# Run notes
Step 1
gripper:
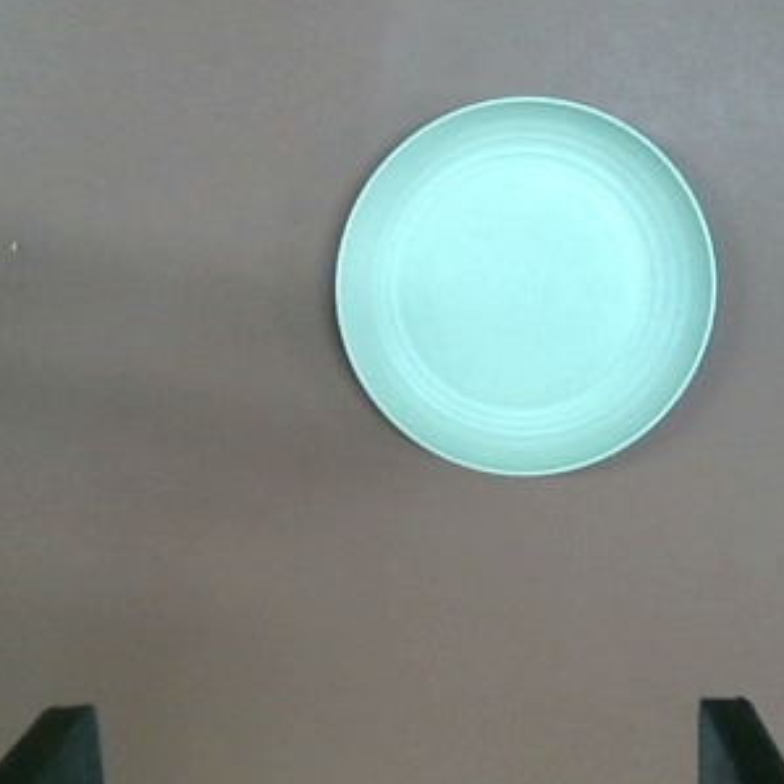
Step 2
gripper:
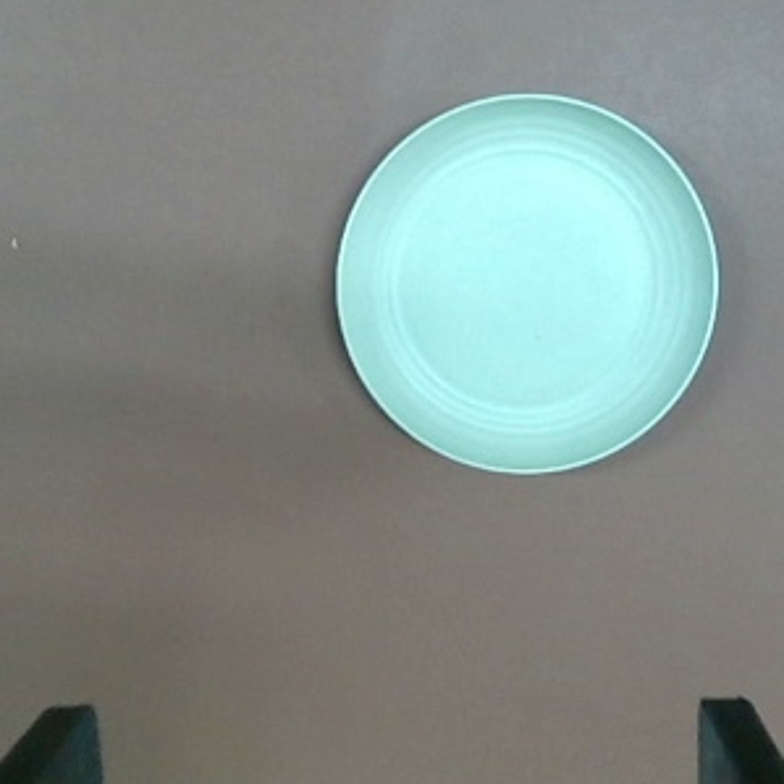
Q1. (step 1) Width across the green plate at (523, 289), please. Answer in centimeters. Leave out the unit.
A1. 22.5

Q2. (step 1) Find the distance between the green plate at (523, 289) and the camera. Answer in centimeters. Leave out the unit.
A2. 61.6

